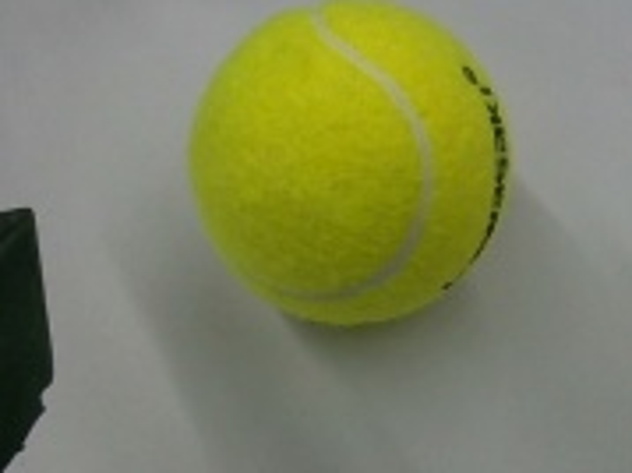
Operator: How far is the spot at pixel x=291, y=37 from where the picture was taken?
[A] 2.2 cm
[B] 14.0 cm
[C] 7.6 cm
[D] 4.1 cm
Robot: B
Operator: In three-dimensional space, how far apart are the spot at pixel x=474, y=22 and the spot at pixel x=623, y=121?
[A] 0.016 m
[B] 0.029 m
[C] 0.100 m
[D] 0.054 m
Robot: D
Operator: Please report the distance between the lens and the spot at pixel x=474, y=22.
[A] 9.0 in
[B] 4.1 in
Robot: A
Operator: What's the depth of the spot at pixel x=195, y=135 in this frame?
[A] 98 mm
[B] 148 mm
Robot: B
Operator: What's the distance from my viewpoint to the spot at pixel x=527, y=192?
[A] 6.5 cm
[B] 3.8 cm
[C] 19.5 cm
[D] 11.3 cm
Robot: C
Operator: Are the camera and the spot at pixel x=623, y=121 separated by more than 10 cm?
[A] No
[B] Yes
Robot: B
